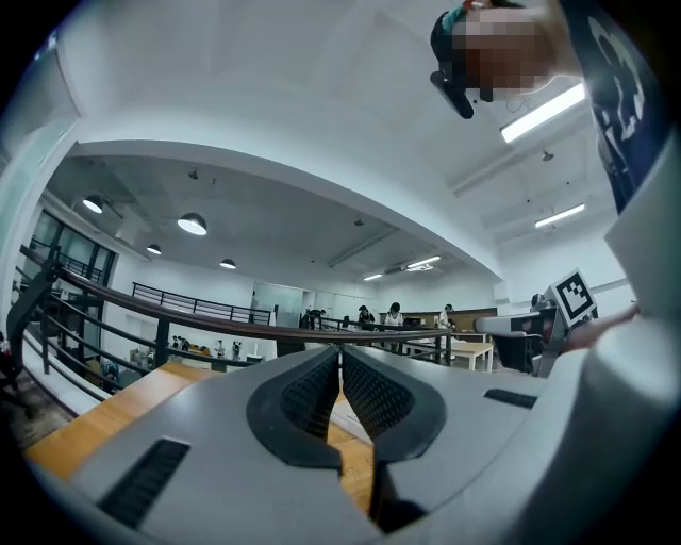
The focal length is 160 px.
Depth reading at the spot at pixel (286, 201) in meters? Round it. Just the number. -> 3.0
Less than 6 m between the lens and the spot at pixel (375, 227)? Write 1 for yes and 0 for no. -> 1
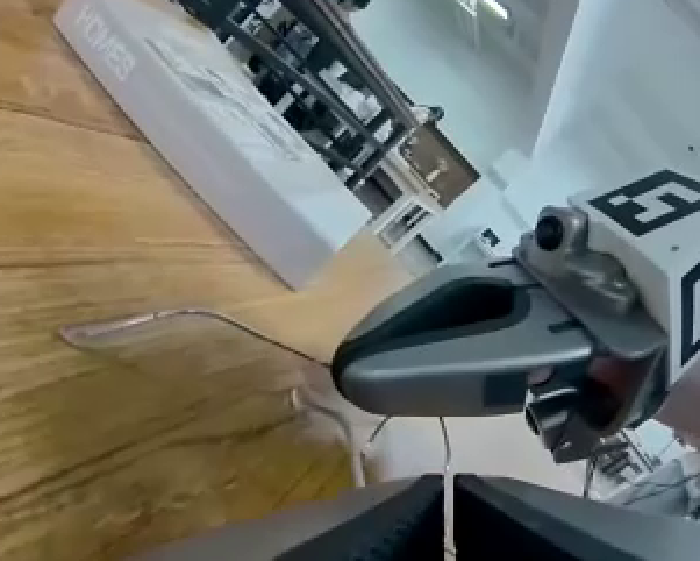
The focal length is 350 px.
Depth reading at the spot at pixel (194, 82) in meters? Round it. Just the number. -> 0.2
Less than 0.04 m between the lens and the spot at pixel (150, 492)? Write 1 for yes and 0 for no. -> 0
